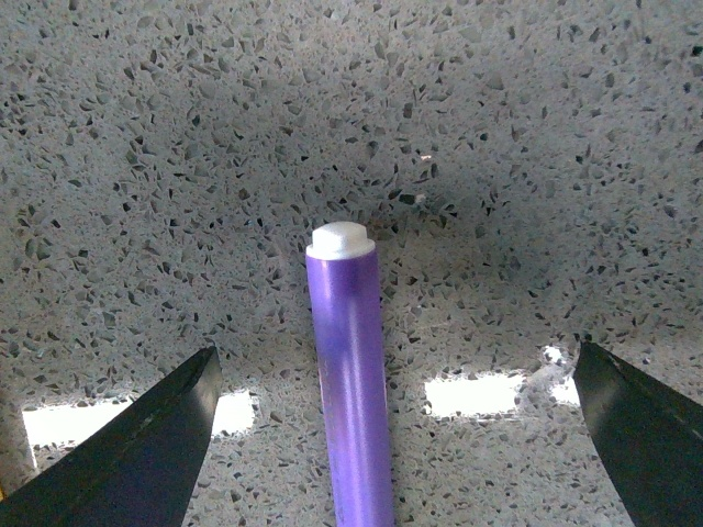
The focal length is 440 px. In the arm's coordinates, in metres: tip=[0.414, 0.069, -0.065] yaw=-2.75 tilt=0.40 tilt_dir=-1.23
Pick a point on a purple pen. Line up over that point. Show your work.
Purple pen: pixel (343, 258)
Where the gripper would land: (389, 361)
Offset right in the image ≈ -0.012 m
Offset up in the image ≈ 0.024 m
Image right, in the arm's axes = (cos(yaw), sin(yaw)) = (cos(-2.75), sin(-2.75)) = (-0.924, -0.382)
Image up, in the arm's axes = (-sin(yaw), cos(yaw)) = (0.382, -0.924)
Move = offset right × image right + offset up × image up = -0.012 × (-0.924, -0.382) + 0.024 × (0.382, -0.924) = (0.020, -0.018) m
Target = tip + move = (0.414, 0.069) + (0.020, -0.018) = (0.434, 0.051) m
Distance to move = √(0.020² + (-0.018)²) = 0.027 m
Lined up already (within 0.02 m)? 0.027 ≥ 0.02, so no
